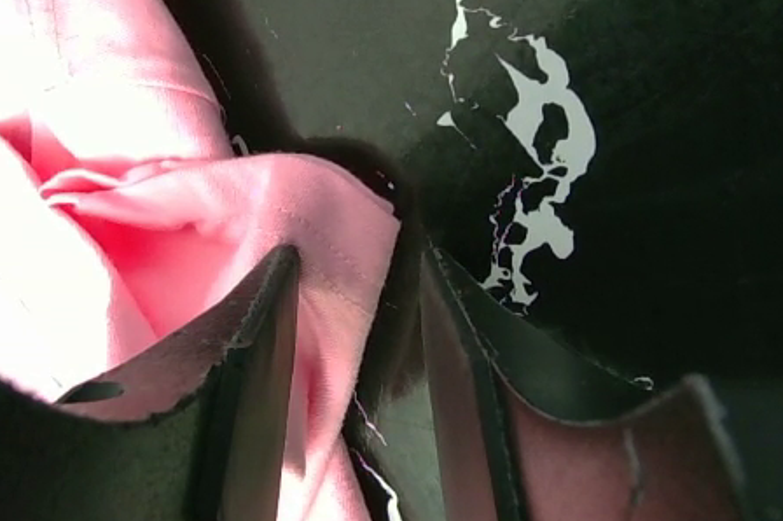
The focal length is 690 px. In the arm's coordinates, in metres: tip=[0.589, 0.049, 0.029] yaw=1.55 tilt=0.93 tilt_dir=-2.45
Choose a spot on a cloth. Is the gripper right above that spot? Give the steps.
Cloth: pixel (84, 212)
Spot straight below the gripper: (376, 257)
Offset right in the image ≈ -0.086 m
Offset up in the image ≈ 0.000 m
Image right, in the arm's axes = (cos(yaw), sin(yaw)) = (cos(1.55), sin(1.55)) = (0.021, 1.000)
Image up, in the arm's axes = (-sin(yaw), cos(yaw)) = (-1.000, 0.021)
Move = offset right · image right + offset up · image up = -0.086 · (0.021, 1.000) + 0.000 · (-1.000, 0.021) = (-0.002, -0.086) m
New position = tip + move = (0.589, 0.049) + (-0.002, -0.086) = (0.587, -0.037) m
Length of the move = √((-0.002)² + (-0.086)²) = 0.086 m
Lined up (within 0.02 m)? 0.086 ≥ 0.02, so no
